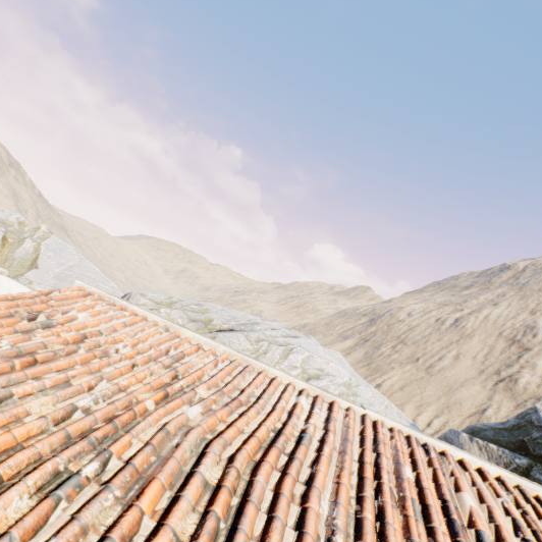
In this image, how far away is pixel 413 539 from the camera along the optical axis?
2.20 metres

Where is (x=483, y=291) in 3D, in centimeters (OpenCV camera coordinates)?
(3742, 397, 5844)

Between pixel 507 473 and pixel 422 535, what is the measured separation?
6.14ft

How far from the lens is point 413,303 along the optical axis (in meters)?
63.6

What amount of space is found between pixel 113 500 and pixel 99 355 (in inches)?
66.4

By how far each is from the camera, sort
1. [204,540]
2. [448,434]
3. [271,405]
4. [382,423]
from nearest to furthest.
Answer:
[204,540]
[271,405]
[382,423]
[448,434]

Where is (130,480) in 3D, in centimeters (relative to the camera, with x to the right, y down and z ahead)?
(-87, 131, 194)

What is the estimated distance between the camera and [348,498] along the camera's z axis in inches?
96.4

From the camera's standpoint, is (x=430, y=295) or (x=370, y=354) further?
(x=430, y=295)

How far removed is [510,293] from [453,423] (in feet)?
115

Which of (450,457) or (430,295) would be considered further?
(430,295)

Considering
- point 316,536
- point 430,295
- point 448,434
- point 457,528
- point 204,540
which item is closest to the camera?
point 204,540

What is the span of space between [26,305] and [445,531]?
4.65 m

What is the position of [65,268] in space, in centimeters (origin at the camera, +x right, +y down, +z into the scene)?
(-1232, -7, 1924)

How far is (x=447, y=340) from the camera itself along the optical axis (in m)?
42.4

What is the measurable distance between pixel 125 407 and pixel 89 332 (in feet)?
4.15

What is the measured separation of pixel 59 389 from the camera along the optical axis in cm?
256

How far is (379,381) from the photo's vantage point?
36.1m

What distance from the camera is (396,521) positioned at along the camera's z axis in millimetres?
2305

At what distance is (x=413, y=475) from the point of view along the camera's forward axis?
298cm

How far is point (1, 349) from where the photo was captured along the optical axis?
2792mm

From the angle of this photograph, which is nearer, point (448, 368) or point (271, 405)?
point (271, 405)

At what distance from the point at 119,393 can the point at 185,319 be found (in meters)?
12.1
